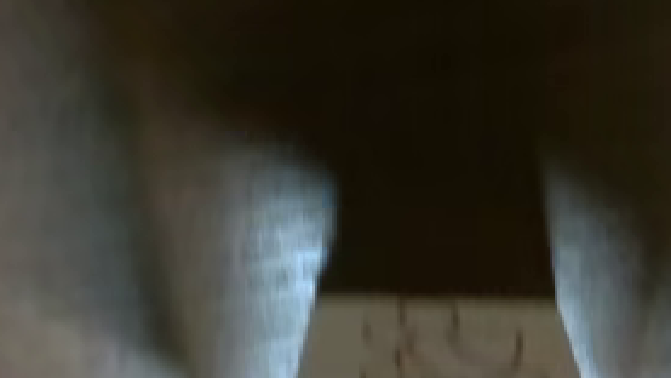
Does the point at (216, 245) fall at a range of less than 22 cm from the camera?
yes

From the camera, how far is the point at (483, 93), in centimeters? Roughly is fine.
approx. 9 cm

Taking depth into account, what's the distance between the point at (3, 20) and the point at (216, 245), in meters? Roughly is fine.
approx. 0.03 m

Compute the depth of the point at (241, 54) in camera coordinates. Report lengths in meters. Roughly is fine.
approx. 0.09 m

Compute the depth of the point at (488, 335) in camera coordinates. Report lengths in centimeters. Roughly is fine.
approx. 9 cm

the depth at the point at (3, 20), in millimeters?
approx. 87 mm

